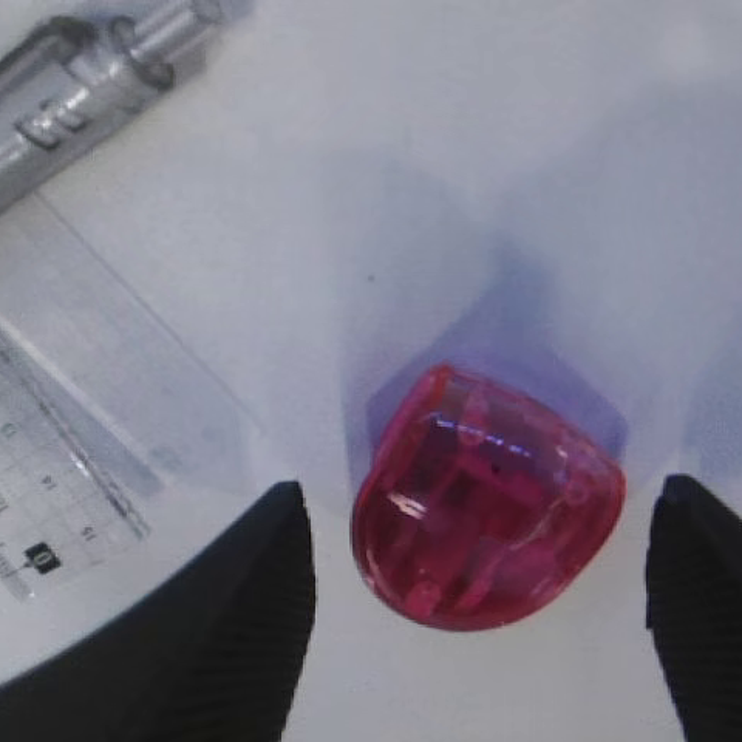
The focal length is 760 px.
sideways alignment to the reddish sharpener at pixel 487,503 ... Right by 0.002 m
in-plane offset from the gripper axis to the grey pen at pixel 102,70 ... Left by 0.048 m, up by 0.064 m
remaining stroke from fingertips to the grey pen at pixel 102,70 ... 0.008 m
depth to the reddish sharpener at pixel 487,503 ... 0.117 m
